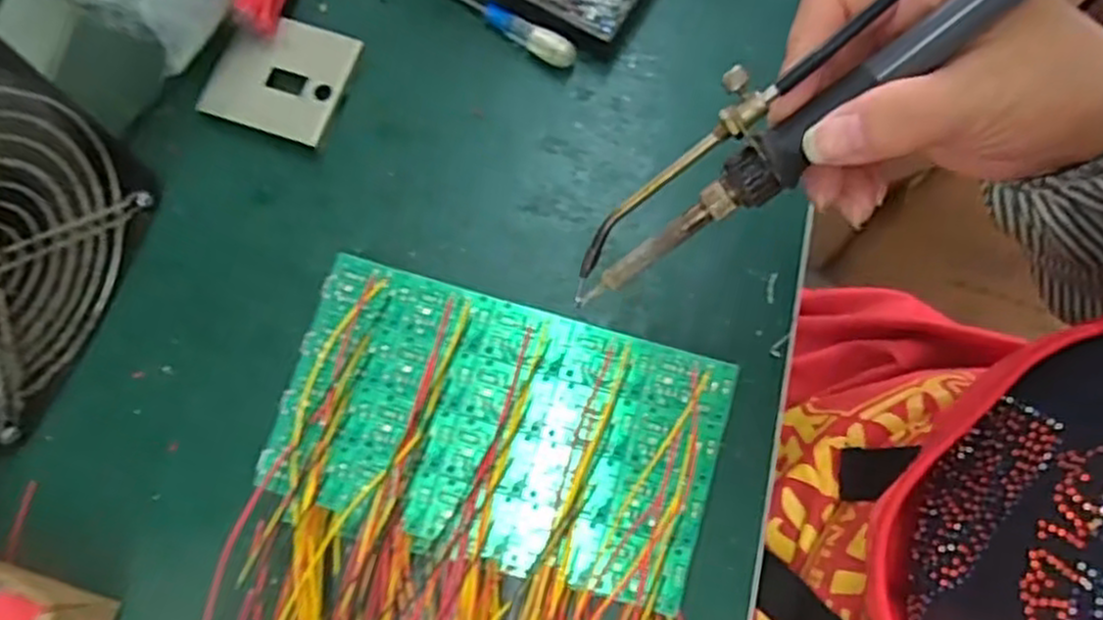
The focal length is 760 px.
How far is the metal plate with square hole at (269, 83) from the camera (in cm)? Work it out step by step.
Opposite edges: (219, 58), (343, 97)
Physical size ≈ 6.6 cm
Size in pixels = √((343 - 219)² + (97 - 58)²) = 130 px
Distance = focal length × physical size / size in pixels = 760 × 6.6 / 130 = 38.6 cm
